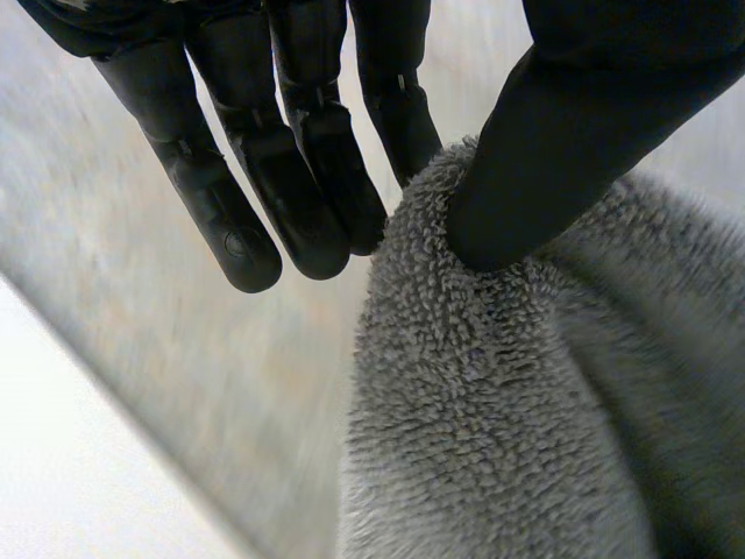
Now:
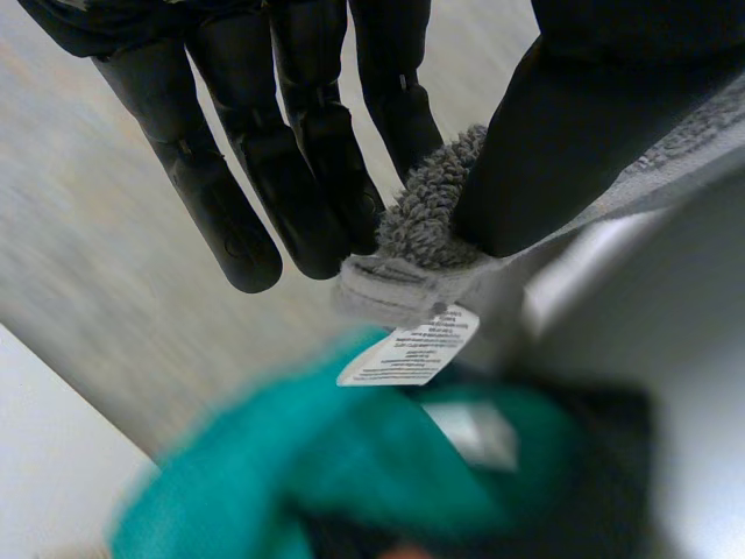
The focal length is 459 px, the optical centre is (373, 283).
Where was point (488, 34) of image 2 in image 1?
[686, 141]
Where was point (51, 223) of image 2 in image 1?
[256, 397]
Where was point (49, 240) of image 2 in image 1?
[254, 415]
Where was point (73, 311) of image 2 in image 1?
[277, 486]
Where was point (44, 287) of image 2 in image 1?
[251, 462]
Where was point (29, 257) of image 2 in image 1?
[237, 433]
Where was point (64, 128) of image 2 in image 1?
[265, 307]
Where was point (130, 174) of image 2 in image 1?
[324, 342]
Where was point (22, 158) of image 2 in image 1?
[231, 339]
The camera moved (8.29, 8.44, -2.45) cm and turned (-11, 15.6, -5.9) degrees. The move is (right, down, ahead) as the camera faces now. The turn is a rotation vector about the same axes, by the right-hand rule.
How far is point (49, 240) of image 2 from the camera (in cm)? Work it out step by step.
Same point in image 1: (254, 415)
Lens distortion: small
Corrected for the turn = (254, 415) rotated by (11, -15.6, 5.9) degrees = (104, 313)
Disparity in y = 313 - 240 = 73 px
Pixels from centre = 313 - 283 = 30 px
Depth = (focal length * move down - pixels from centre * move ahead) / disparity = (459 * 8.44 - 30 * (-2.45)) / 73 = (3873.96 - (-73.5)) / 73 = 3947.46 / 73 = 54.1 cm
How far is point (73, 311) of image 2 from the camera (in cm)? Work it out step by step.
Same point in image 1: (277, 486)
Lens distortion: small
Corrected for the turn = (277, 486) rotated by (11, -15.6, 5.9) degrees = (129, 385)
Disparity in y = 385 - 311 = 74 px
Pixels from centre = 385 - 283 = 102 px
Depth = (focal length * move down - pixels from centre * move ahead) / disparity = (459 * 8.44 - 102 * (-2.45)) / 74 = (3873.96 - (-249.9)) / 74 = 4123.86 / 74 = 55.7 cm
